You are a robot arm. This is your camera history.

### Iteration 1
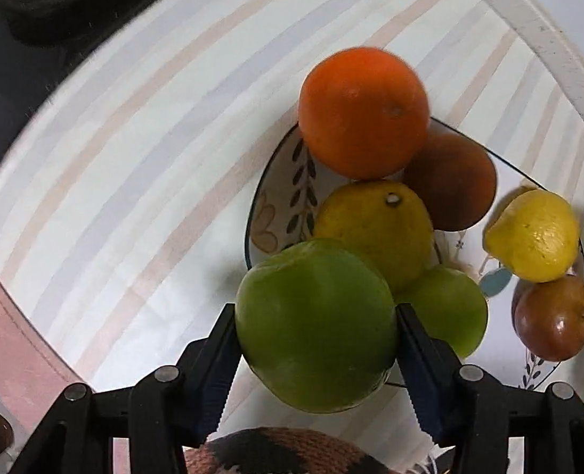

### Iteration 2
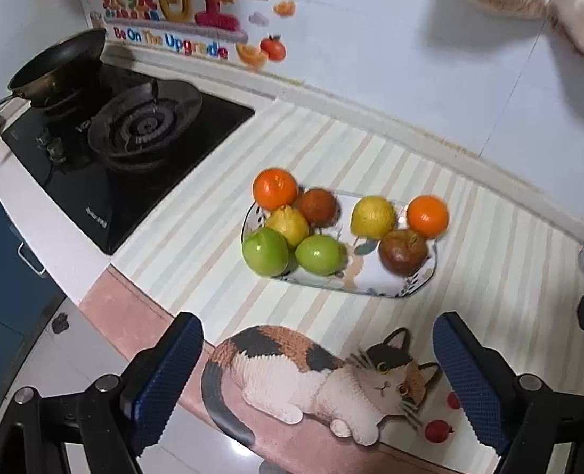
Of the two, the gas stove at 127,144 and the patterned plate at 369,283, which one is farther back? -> The gas stove.
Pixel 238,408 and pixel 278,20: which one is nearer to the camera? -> Pixel 238,408 is closer.
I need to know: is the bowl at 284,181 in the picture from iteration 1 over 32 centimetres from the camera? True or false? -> false
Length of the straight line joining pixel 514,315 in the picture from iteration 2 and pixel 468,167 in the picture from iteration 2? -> The distance is about 27.9 centimetres.
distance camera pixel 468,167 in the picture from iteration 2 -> Roughly 52.8 centimetres from the viewpoint.
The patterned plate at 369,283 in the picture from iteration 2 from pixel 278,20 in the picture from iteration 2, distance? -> Estimated: 49.0 centimetres.
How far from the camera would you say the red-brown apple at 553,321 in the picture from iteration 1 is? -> I'd say 15.4 centimetres.
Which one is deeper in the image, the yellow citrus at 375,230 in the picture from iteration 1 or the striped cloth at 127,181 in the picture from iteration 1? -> The striped cloth, it's more distant.
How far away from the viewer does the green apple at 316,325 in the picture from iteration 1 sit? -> Roughly 8.8 centimetres from the viewpoint.
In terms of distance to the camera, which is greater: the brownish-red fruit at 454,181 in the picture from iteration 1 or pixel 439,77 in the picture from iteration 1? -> Pixel 439,77 in the picture from iteration 1 sits farther back.
